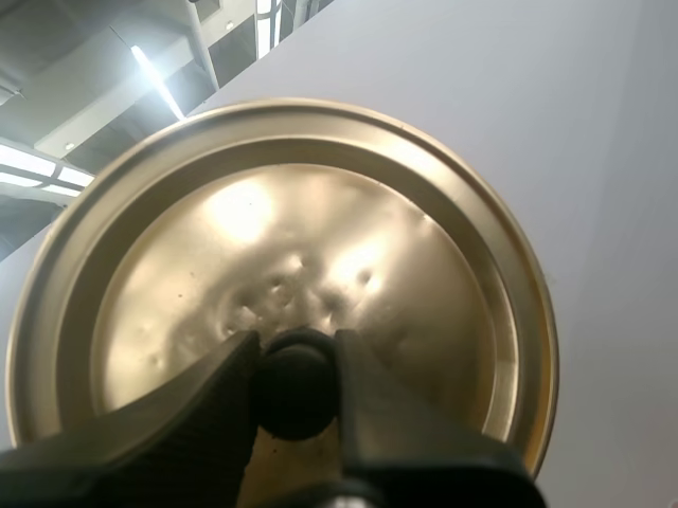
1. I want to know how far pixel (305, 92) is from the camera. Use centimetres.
43.4 centimetres.
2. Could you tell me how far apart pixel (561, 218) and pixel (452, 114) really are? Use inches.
7.5 inches.
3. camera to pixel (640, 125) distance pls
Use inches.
20.8 inches.
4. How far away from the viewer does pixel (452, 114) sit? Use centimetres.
47.3 centimetres.
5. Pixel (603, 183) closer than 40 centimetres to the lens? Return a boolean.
False
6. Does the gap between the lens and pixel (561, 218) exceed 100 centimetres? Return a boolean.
False
